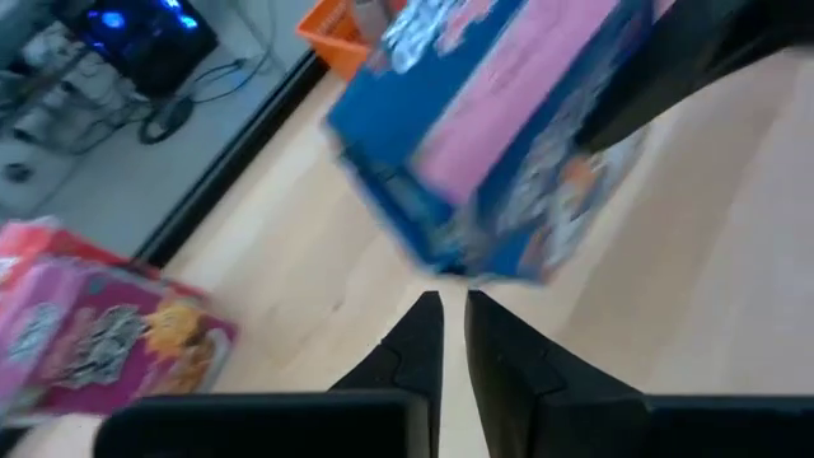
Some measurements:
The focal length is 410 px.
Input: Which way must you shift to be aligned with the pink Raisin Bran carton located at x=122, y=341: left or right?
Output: left
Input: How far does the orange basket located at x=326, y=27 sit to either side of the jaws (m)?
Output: left 0.087 m
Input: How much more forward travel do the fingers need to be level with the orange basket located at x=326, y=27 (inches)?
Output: approx. 12.4 in
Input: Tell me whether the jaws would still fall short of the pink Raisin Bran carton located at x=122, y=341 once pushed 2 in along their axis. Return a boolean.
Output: true
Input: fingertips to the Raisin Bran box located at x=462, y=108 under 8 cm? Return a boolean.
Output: true
